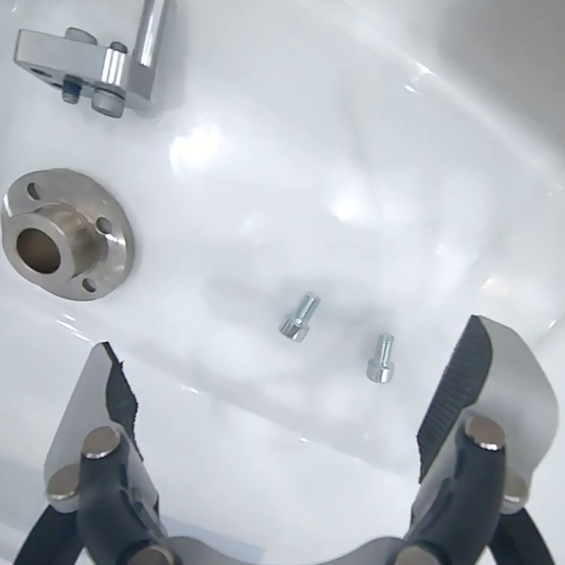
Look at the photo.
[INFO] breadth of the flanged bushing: 0.050 metres
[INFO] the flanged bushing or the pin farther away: the flanged bushing
